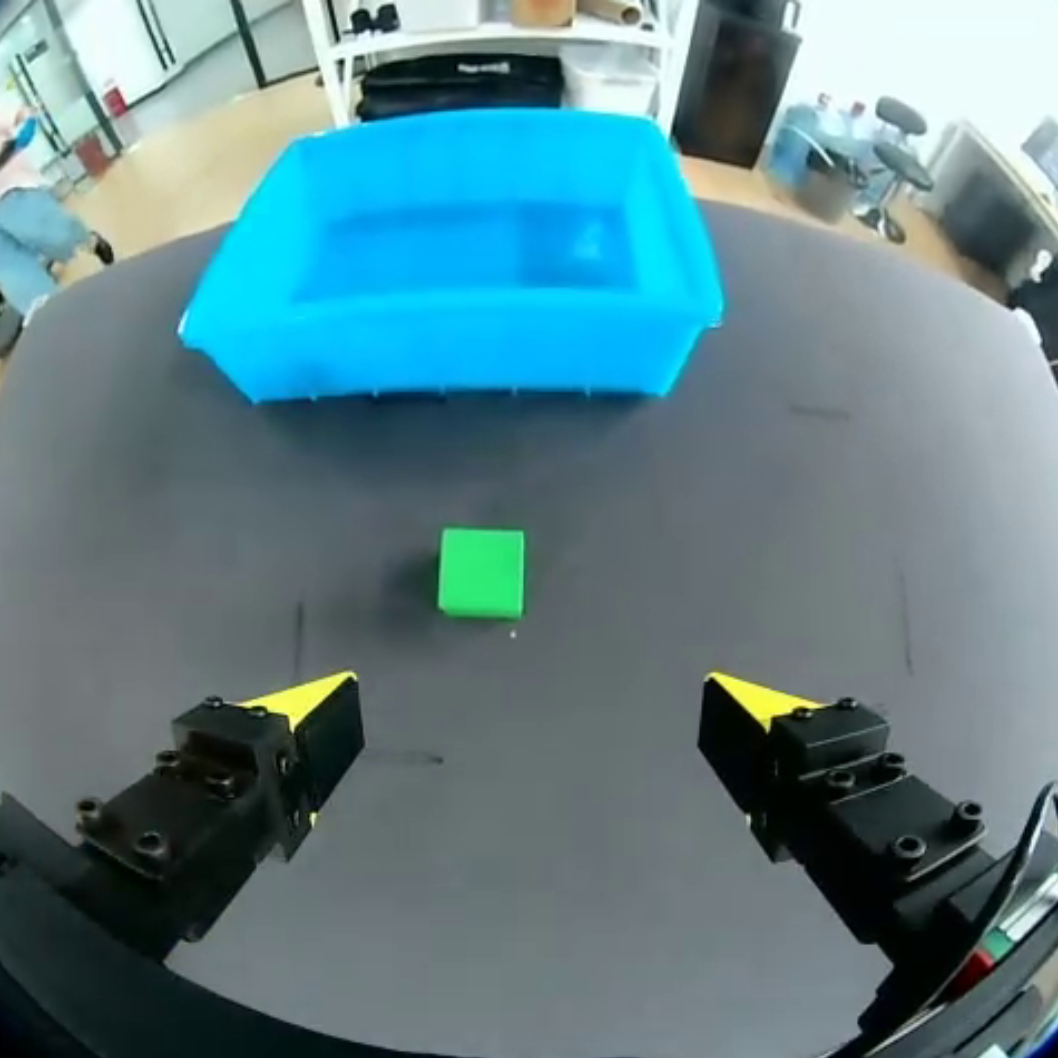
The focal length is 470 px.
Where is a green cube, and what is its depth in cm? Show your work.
Location: (479, 562)
Endpoints: (481, 531), (481, 615)
Apparent span = 615 - 531 = 84 px
Real span ~ 3.1 cm
Distance = focal length * real span / apparent span = 470 * 3.1 / 84 = 17.3 cm
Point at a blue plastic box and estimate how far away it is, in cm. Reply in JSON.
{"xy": [511, 246], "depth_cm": 24.7}
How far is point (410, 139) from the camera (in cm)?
20.2
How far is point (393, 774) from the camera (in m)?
0.17
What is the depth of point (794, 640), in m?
0.19
